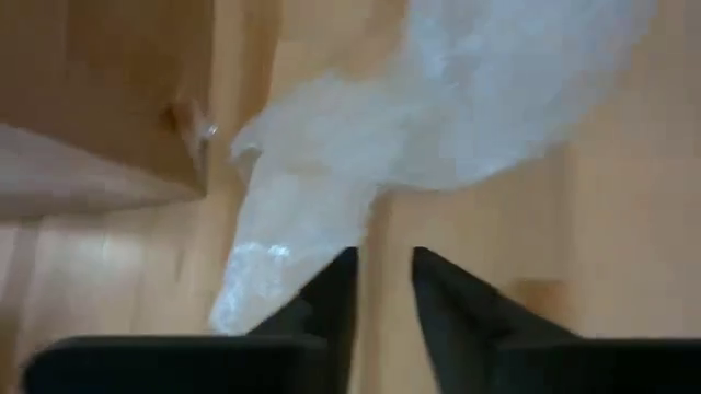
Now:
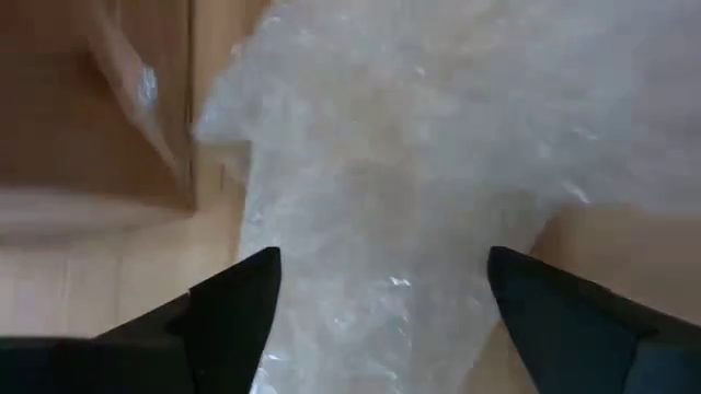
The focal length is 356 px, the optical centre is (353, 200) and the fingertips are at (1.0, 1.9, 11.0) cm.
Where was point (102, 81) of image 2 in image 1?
[173, 121]
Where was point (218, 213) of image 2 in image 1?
[220, 196]
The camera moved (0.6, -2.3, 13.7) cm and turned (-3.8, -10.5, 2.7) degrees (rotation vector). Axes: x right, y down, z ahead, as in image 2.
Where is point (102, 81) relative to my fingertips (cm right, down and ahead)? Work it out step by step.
In image 1: (173, 121)
Lens distortion: small
Corrected for the turn = (173, 121) rotated by (3.8, 10.5, -2.7) degrees = (243, 109)
Parallax in x = 243 - 102 = 141 px
Pixels from centre = 243 - 353 = -110 px
Depth = (focal length × move right - pixels from centre × move ahead) / parallax = (356 × 0.6 - (-110) × 13.7) / 141 = (213.6 - (-1507)) / 141 = 1720.6 / 141 = 12.2 cm
Right of the camera = (x - centre x) × depth / focal length = (102 - 353) × 12.2 / 356 = -8.6 cm
Down from the camera = (y - centre y) × depth / focal length = (81 - 200) × 12.2 / 356 = -4.1 cm
From the fingertips = (right, down, depth) - fingertips = (-8.6, -4.1, 12.2) - (1.0, 1.9, 11.0) = (-9.6, -6.0, 1.2) cm
Between the fingers? no
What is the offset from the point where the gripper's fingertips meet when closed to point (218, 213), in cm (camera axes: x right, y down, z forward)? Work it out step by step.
In image 1: (220, 196)
Lens distortion: small
Corrected for the turn = (220, 196) rotated by (3.8, 10.5, -2.7) degrees = (290, 178)
Parallax in x = 290 - 218 = 72 px
Pixels from centre = 290 - 353 = -63 px
Depth = (focal length × move right - pixels from centre × move ahead) / parallax = (356 × 0.6 - (-63) × 13.7) / 72 = (213.6 - (-863.1)) / 72 = 1076.7 / 72 = 15.0 cm
Right of the camera = (x - centre x) × depth / focal length = (218 - 353) × 15.0 / 356 = -5.7 cm
Down from the camera = (y - centre y) × depth / focal length = (213 - 200) × 15.0 / 356 = 0.5 cm
From the fingertips = (right, down, depth) - fingertips = (-5.7, 0.5, 15.0) - (1.0, 1.9, 11.0) = (-6.7, -1.4, 4.0) cm
Between the fingers? no
